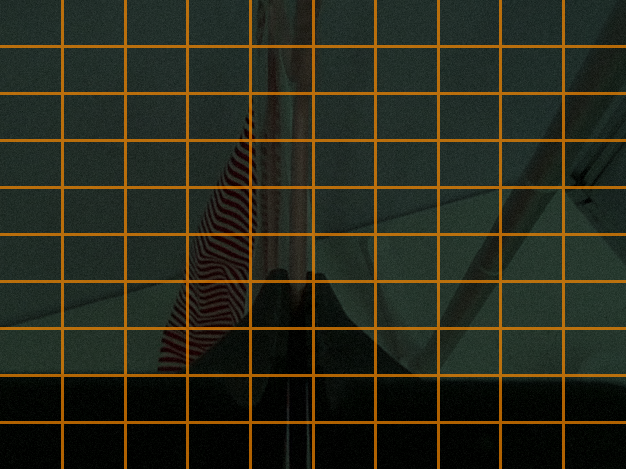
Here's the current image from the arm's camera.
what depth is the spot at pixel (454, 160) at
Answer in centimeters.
65.4 centimetres

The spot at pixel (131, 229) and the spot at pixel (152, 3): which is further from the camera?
the spot at pixel (131, 229)

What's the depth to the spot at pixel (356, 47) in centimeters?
45.0 centimetres

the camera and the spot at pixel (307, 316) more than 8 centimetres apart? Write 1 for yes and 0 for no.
1

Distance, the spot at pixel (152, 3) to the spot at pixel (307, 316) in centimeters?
31.7 centimetres

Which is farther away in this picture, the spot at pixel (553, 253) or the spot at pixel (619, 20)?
the spot at pixel (553, 253)

